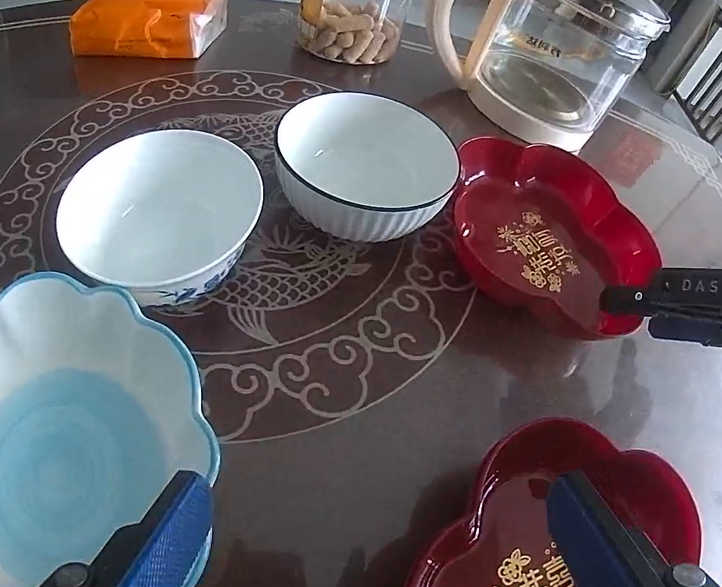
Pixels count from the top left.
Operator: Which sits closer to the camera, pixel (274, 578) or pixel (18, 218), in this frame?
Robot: Pixel (274, 578).
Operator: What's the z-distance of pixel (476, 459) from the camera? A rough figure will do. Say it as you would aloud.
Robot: Two hundred forty-five millimetres.
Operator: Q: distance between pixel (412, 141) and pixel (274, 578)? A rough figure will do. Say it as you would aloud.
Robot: Two hundred seventy-three millimetres.
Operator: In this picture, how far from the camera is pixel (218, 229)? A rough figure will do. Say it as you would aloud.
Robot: Two hundred sixty-three millimetres.
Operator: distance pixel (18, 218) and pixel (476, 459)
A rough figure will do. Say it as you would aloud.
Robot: Three hundred forty millimetres.
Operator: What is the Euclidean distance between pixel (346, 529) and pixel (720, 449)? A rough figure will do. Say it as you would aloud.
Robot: Two hundred ninety-nine millimetres.
